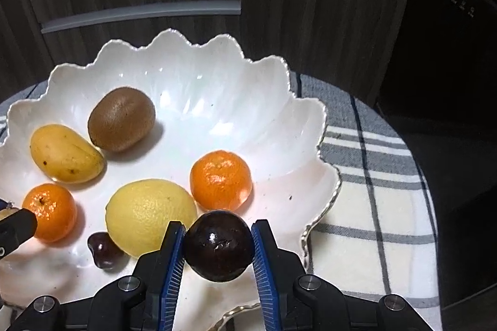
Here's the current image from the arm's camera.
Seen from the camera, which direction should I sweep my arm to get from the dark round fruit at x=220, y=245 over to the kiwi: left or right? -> left
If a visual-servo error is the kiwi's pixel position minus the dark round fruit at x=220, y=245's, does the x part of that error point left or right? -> left
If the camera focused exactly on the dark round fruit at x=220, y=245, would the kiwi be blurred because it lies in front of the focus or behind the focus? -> behind the focus
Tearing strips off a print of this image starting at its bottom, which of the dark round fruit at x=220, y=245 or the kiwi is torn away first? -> the dark round fruit
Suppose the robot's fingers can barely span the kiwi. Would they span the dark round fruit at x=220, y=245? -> yes
